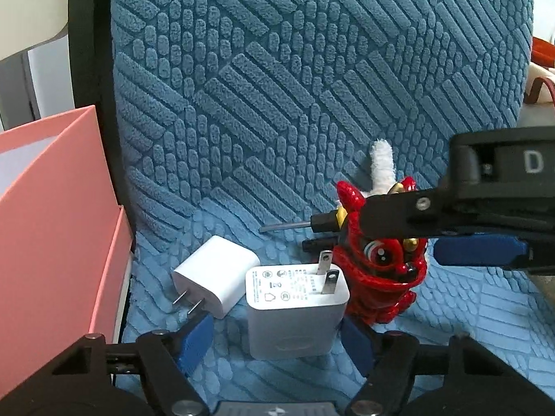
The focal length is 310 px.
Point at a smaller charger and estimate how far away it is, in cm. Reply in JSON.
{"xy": [216, 276], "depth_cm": 19.2}
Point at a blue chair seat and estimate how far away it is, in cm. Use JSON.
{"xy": [462, 317], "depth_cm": 20.3}
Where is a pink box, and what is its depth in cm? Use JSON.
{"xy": [34, 235], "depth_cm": 10.1}
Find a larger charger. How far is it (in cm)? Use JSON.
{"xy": [297, 313], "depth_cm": 14.7}
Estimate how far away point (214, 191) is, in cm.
24.3
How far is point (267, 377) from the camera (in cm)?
17.2
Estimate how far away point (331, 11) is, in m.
0.165
